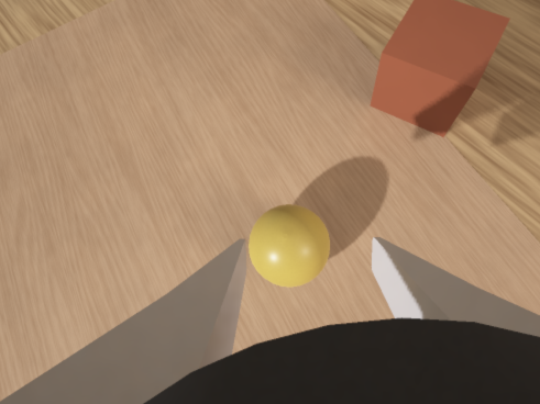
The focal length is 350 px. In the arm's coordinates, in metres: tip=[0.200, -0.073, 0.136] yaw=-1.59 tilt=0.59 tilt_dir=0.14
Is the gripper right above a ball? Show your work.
Ball: at (289, 245)
Going straight down, the gripper lands at: (312, 268)
Offset right in the image ≈ -0.010 m
Offset up in the image ≈ 0.010 m
Image right, in the arm's axes = (cos(yaw), sin(yaw)) = (cos(-1.59), sin(-1.59)) = (-0.019, -1.000)
Image up, in the arm's axes = (-sin(yaw), cos(yaw)) = (1.000, -0.019)
Move = offset right × image right + offset up × image up = -0.010 × (-0.019, -1.000) + 0.010 × (1.000, -0.019) = (0.010, 0.010) m
Target = tip + move = (0.200, -0.073) + (0.010, 0.010) = (0.210, -0.063) m
Distance to move = √(0.010² + 0.010²) = 0.014 m
Lined up (within 0.02 m)? 0.014 < 0.02, so yes
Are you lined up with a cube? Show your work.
Cube: at (436, 60)
Going straight down, the gripper lands at: (312, 268)
Offset right in the image ≈ 0.070 m
Offset up in the image ≈ 0.101 m
Image right, in the arm's axes = (cos(yaw), sin(yaw)) = (cos(-1.59), sin(-1.59)) = (-0.019, -1.000)
Image up, in the arm's axes = (-sin(yaw), cos(yaw)) = (1.000, -0.019)
Move = offset right × image right + offset up × image up = 0.070 × (-0.019, -1.000) + 0.101 × (1.000, -0.019) = (0.100, -0.072) m
Target = tip + move = (0.200, -0.073) + (0.100, -0.072) = (0.300, -0.145) m
Distance to move = √(0.100² + (-0.072)²) = 0.123 m
Lined up (within 0.02 m)? 0.123 ≥ 0.02, so no
